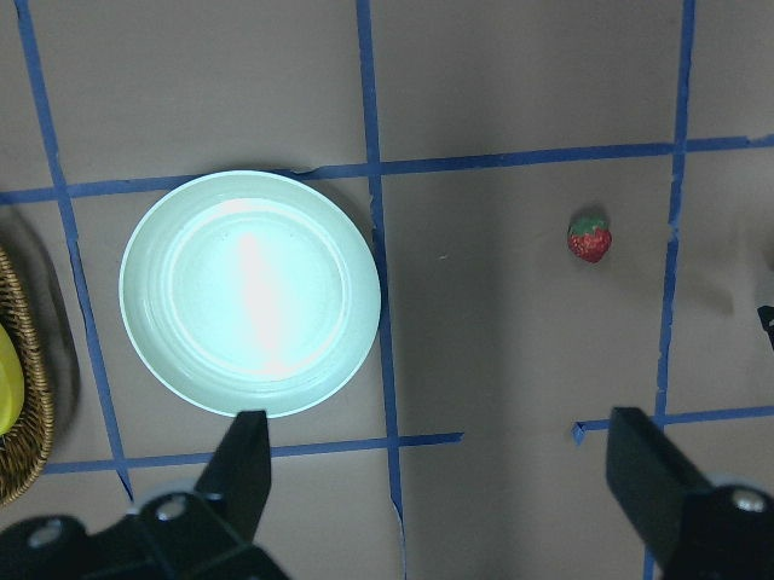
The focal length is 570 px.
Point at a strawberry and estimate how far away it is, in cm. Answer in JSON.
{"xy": [589, 238], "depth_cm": 42.8}
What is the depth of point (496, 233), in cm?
45.2
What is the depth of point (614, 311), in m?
0.475
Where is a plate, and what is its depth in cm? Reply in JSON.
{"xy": [250, 296], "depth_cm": 45.0}
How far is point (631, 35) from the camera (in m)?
0.416
